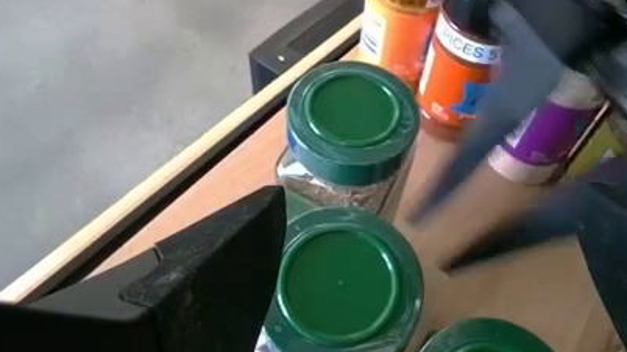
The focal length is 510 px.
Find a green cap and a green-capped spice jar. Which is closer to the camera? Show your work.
Green cap: at (353, 105), depth ≈ 16.7 cm
Green-capped spice jar: at (342, 316), depth ≈ 12.5 cm
Compare the depths: 12.5 < 16.7
Closer to the camera: green-capped spice jar
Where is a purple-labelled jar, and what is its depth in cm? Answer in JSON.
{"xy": [526, 158], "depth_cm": 26.4}
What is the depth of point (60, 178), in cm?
120.1
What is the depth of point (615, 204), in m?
0.090
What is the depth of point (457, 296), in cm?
24.0
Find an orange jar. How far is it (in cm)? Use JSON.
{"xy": [464, 50], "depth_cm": 24.2}
